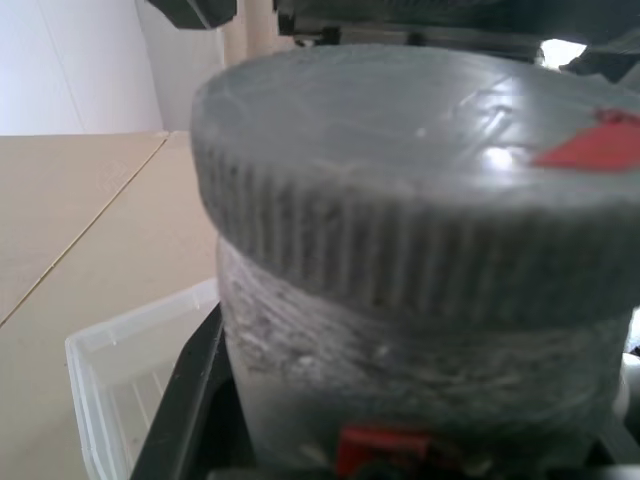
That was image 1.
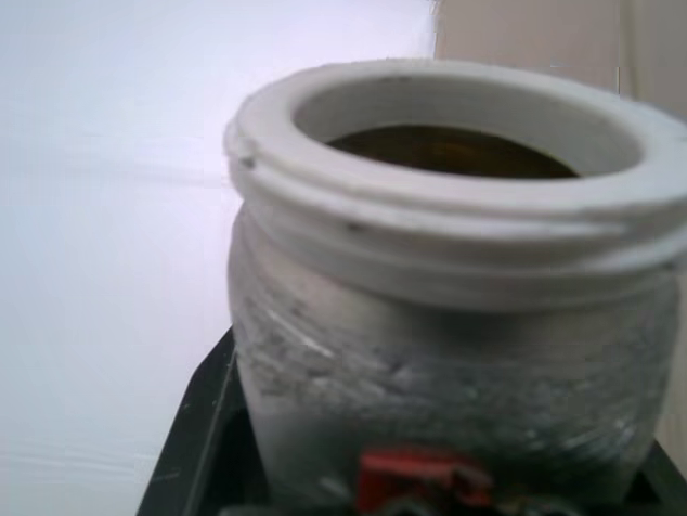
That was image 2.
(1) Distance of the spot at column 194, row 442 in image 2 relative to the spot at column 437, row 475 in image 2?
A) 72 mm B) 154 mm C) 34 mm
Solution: C)
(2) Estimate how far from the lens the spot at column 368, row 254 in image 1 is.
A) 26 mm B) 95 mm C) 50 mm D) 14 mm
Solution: C)
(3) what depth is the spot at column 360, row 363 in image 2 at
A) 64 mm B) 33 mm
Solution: A)
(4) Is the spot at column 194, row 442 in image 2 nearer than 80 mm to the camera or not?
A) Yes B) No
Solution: A)
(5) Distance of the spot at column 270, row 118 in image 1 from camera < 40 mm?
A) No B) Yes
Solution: A)
